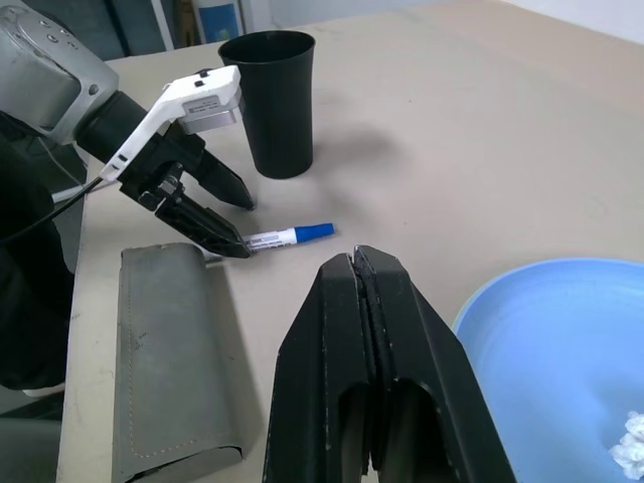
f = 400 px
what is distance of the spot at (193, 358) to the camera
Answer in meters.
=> 0.220 meters
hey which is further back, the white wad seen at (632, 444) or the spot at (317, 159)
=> The spot at (317, 159)
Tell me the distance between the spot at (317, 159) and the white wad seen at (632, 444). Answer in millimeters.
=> 310 millimeters
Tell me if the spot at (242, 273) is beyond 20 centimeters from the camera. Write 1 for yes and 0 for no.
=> 1
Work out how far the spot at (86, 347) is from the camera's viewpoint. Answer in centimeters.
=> 25.0 centimeters
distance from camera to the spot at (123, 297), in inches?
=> 10.0 inches
